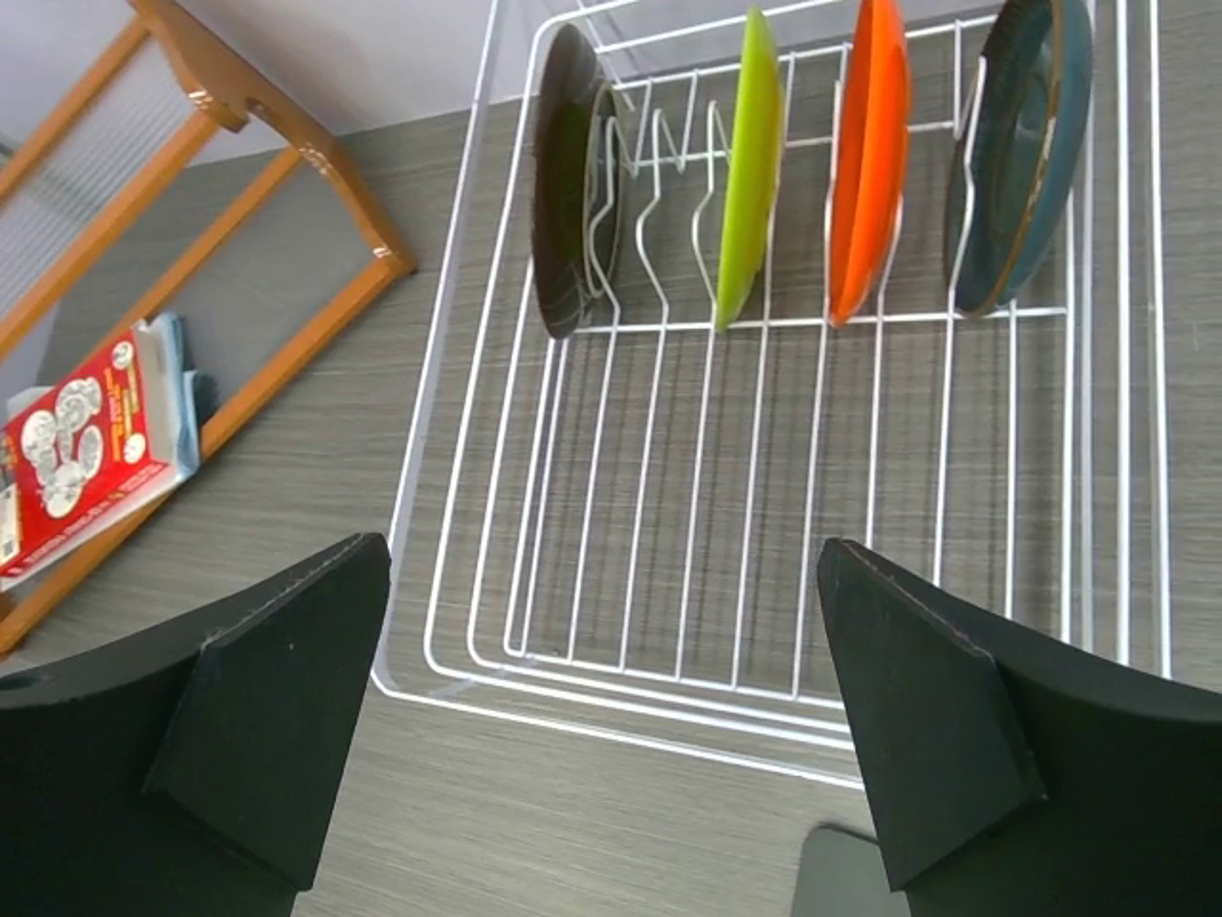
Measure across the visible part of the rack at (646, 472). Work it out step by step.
True span ≈ 38.7 cm
Edges: (418, 393), (1162, 396)
Apparent span = √((1162 - 418)² + (396 - 393)²) = 744 px
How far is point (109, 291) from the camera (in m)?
0.683
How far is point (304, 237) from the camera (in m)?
0.601
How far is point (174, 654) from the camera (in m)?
0.082
